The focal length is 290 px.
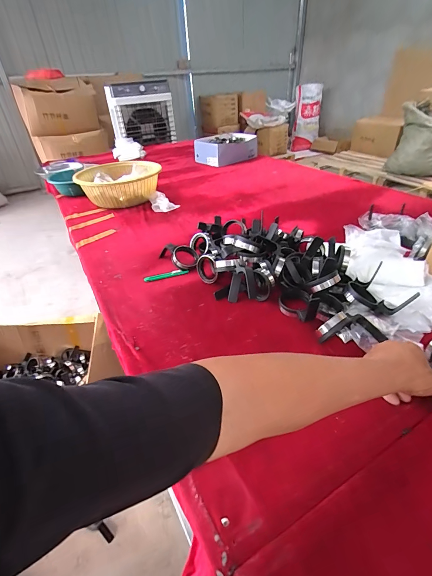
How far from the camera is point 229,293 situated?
2.244 ft

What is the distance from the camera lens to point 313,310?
57.6 centimetres

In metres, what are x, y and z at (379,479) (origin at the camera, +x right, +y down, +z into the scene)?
(0.209, 0.245, 0.376)

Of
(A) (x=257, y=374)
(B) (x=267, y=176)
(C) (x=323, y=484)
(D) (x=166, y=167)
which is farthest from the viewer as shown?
(D) (x=166, y=167)

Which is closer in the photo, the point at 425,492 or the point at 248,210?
the point at 425,492

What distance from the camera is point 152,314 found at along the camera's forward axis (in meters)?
0.67

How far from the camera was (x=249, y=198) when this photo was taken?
121.8cm

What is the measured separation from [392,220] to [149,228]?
783 mm

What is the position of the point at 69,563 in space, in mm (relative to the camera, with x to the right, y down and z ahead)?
(-416, 784, 836)

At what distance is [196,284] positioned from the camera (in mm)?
729

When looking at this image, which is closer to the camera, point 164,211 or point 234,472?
point 234,472

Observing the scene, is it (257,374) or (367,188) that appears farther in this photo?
(367,188)

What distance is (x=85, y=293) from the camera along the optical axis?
1.88 m

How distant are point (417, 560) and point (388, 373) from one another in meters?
0.19

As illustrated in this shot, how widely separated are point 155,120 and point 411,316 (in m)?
2.56

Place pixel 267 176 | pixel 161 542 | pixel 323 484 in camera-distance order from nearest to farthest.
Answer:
pixel 323 484
pixel 161 542
pixel 267 176

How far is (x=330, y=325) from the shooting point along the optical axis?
516 millimetres

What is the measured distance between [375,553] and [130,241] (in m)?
0.90

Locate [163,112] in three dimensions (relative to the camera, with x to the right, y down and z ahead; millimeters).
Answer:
(-434, -1456, 2442)

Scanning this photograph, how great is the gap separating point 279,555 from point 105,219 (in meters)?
1.10

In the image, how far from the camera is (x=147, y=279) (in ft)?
2.54

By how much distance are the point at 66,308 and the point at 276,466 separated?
1743 mm

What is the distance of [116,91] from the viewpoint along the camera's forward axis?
221.9cm
